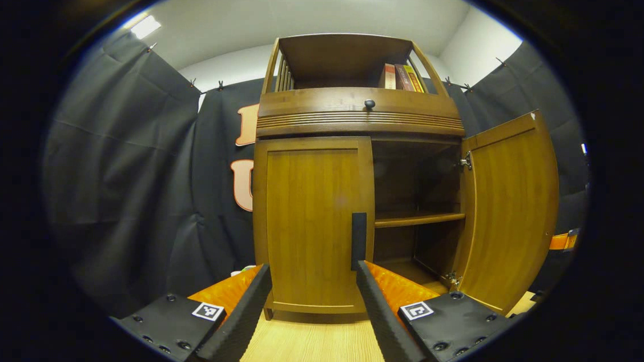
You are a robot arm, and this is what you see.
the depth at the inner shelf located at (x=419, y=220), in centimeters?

Estimated at 38.5 centimeters.

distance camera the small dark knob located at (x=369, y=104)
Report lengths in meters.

Looks like 0.399 meters.

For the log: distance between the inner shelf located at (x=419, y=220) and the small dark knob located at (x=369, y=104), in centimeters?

33.8 centimeters or so.

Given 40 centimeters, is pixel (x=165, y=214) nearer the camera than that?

No

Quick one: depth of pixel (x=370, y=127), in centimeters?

Somewhere near 40.8 centimeters.

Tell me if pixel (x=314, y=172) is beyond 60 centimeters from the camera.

No

